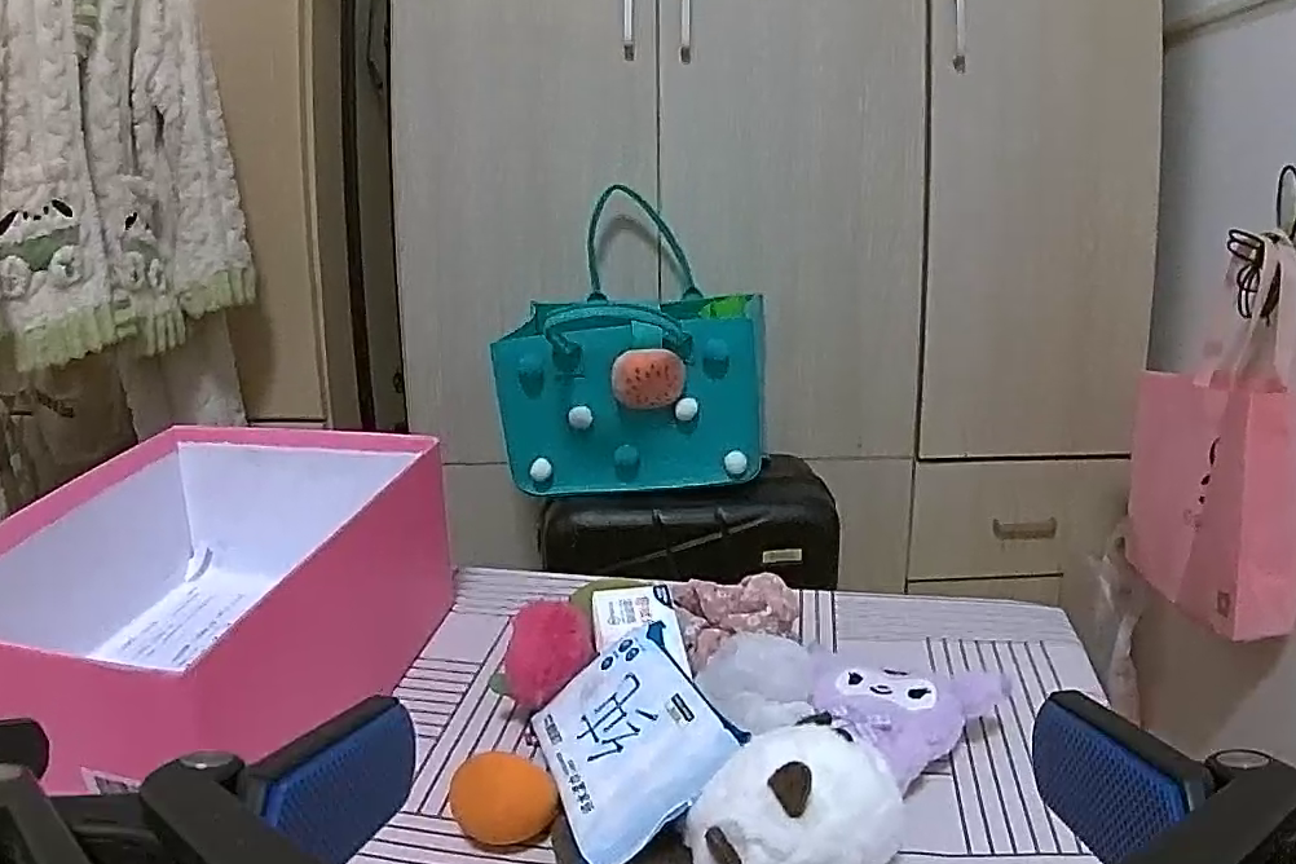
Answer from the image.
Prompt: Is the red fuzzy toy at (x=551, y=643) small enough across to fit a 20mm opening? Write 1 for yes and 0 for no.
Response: 0

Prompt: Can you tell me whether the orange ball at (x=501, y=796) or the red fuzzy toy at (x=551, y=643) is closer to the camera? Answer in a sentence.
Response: That's the orange ball.

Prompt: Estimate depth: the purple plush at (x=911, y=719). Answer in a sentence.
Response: Its depth is about 412mm.

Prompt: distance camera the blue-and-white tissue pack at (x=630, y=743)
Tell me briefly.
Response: 382mm or so.

